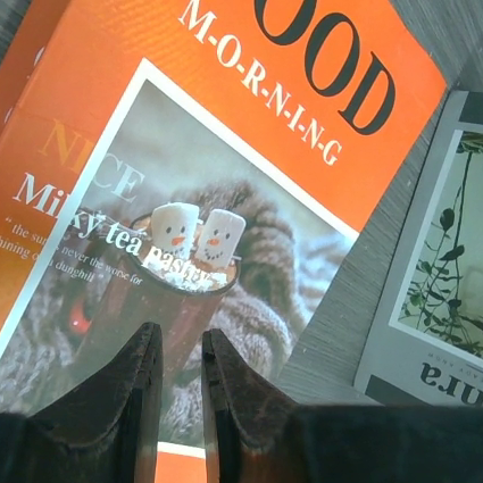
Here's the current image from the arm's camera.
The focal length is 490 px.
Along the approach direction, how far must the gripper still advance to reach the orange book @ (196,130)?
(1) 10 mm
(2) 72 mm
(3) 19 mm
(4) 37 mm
(2)
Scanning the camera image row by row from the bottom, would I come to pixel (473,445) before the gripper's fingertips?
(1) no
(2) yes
(2)
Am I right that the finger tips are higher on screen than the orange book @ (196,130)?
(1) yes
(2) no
(2)
